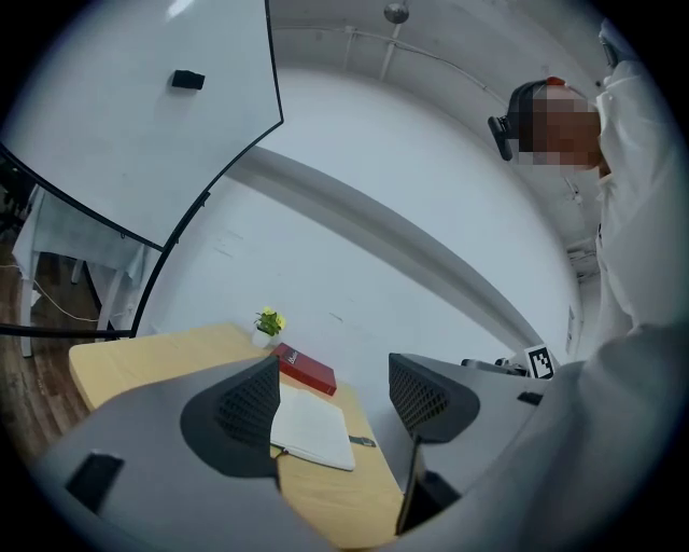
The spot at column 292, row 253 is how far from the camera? 72.9 cm
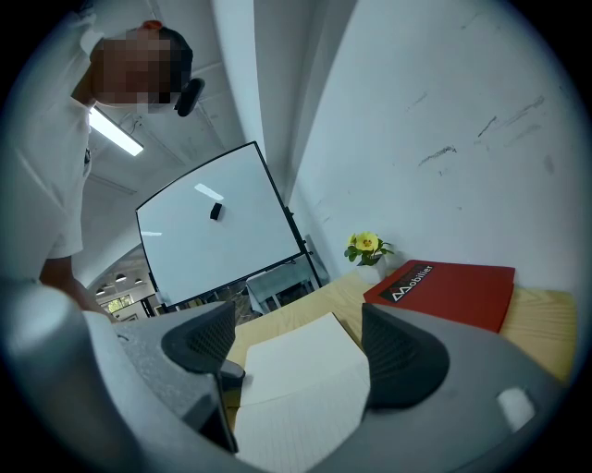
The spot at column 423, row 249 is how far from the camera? 26.7 cm
